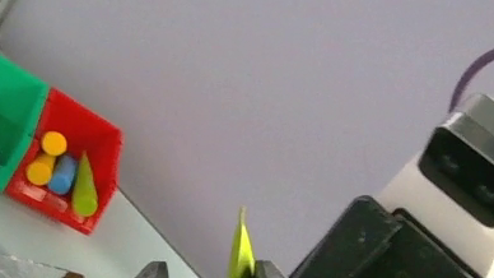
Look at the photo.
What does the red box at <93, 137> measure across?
The real-world width of the red box at <93, 137> is close to 119 mm.
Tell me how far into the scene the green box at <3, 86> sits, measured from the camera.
Relative to the camera, the green box at <3, 86> sits at a depth of 742 mm.
